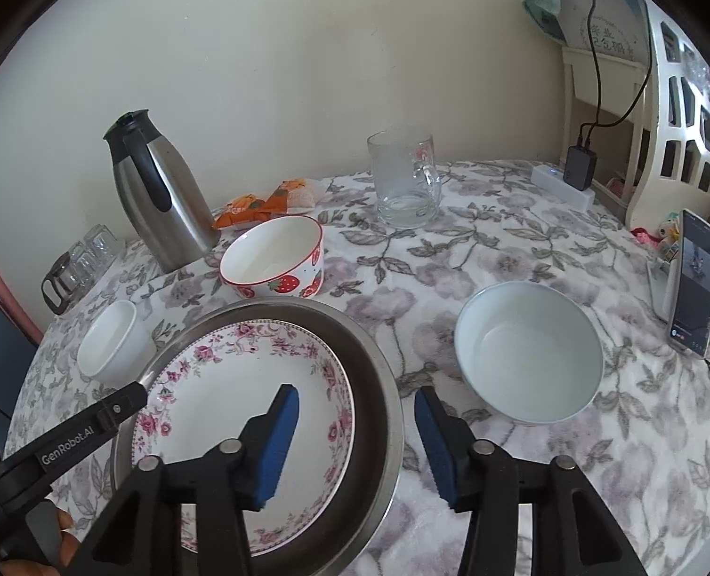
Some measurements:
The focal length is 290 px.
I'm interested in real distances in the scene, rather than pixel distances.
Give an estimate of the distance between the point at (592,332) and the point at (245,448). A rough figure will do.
roughly 22 cm
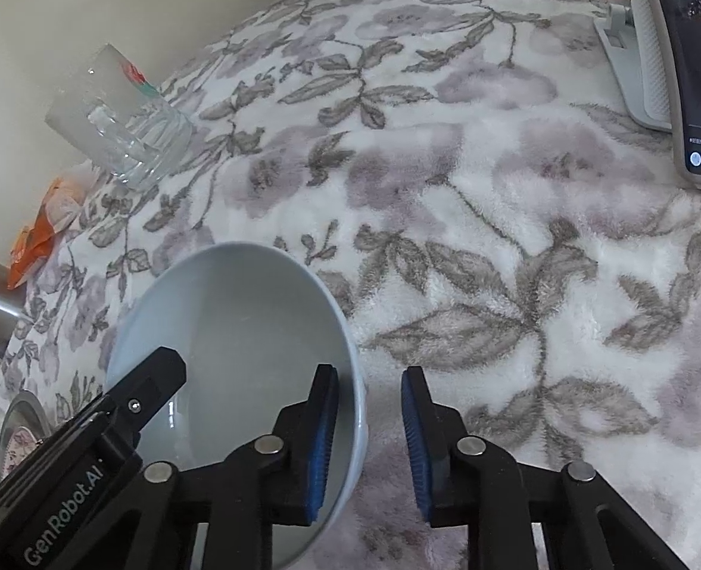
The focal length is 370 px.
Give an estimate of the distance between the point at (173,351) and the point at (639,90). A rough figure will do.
roughly 26 cm
